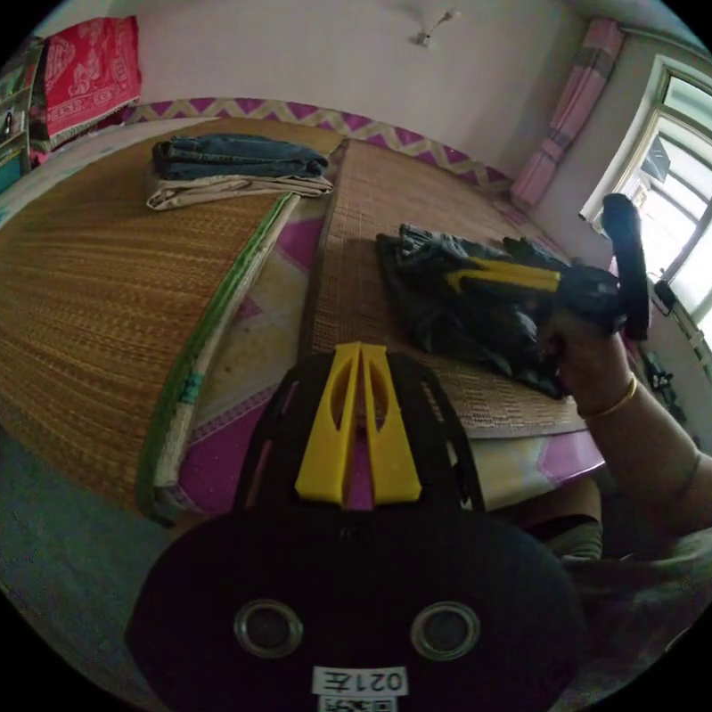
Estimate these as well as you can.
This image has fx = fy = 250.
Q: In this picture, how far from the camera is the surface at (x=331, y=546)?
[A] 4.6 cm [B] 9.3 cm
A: A
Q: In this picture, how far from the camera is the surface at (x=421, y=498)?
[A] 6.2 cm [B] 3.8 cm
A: A
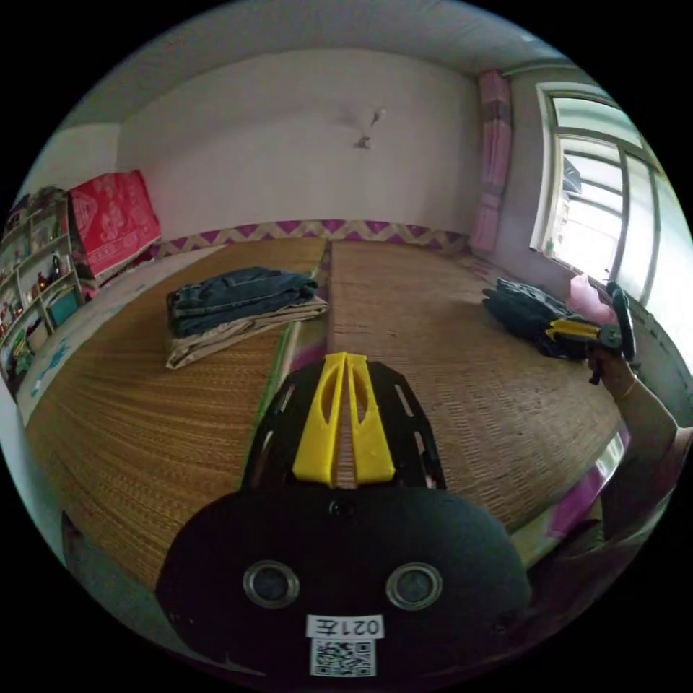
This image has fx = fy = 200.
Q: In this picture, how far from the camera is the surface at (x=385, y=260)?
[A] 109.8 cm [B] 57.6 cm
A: A
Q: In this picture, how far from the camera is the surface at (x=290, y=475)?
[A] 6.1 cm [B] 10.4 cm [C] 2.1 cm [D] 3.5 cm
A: A
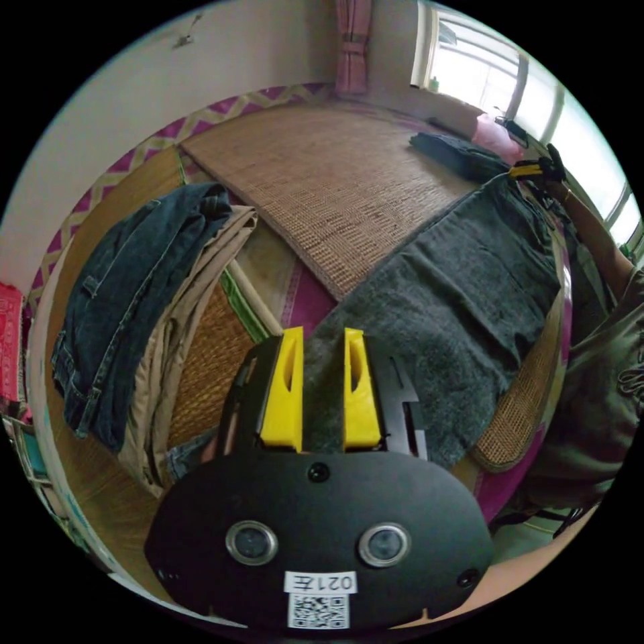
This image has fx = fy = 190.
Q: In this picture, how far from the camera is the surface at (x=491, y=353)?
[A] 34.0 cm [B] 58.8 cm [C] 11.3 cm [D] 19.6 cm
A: D
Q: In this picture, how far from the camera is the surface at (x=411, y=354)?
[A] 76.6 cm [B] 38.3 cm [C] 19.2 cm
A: C
